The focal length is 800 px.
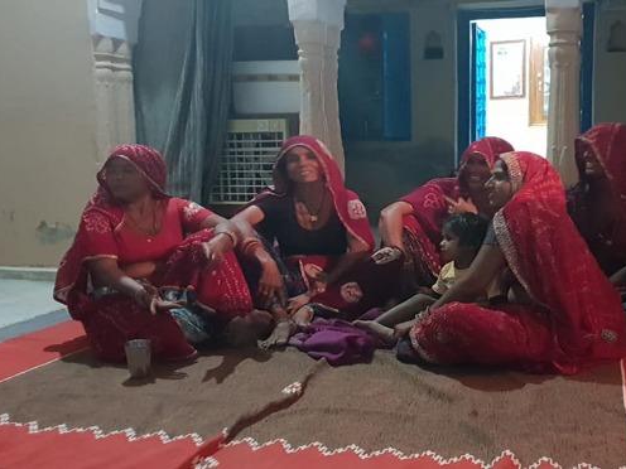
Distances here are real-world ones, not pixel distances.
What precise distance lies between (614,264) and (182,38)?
345 centimetres

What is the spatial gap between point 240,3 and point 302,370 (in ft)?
16.6

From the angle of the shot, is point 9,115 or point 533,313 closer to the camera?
point 533,313

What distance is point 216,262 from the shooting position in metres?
3.42

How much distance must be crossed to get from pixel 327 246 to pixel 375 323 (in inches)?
26.0

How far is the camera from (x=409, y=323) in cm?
334

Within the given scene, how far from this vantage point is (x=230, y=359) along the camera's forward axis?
338 centimetres

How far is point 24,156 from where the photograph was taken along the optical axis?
19.6ft

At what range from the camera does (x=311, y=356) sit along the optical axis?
3342 mm

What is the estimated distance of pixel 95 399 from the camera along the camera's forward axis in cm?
294

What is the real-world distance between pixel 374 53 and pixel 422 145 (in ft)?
3.36

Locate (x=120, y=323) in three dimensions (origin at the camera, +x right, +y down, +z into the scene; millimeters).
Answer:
(-780, 363, 3359)

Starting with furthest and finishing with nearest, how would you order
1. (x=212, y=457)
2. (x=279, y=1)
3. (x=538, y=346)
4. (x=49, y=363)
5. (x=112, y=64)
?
(x=279, y=1) > (x=112, y=64) > (x=49, y=363) > (x=538, y=346) > (x=212, y=457)

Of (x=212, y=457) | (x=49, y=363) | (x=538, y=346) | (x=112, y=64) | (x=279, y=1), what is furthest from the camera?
(x=279, y=1)

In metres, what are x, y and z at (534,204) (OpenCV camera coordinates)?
(0.82, -0.11, 2.93)

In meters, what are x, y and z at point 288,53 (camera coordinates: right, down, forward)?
(-0.21, -1.56, 6.98)

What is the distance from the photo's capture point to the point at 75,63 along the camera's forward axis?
18.8 ft

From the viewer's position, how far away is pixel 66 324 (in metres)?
4.36

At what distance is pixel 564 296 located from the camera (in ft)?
9.56

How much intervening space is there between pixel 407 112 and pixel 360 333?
4891mm

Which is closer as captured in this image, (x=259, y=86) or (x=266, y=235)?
(x=266, y=235)

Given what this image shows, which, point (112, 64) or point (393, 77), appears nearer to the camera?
point (112, 64)

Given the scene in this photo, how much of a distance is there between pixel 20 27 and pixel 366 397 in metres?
4.26
